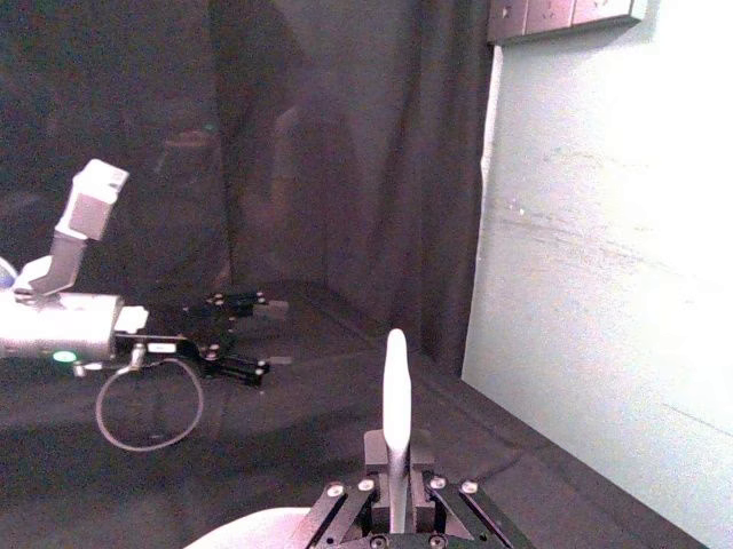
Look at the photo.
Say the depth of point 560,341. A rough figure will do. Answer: 81 centimeters
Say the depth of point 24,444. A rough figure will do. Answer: 41 centimeters
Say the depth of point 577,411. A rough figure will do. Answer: 80 centimeters
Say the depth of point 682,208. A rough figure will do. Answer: 62 centimeters
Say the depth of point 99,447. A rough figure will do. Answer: 42 centimeters
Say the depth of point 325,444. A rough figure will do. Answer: 45 centimeters
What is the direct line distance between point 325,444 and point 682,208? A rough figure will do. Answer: 58 centimeters
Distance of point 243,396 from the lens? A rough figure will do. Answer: 52 centimeters
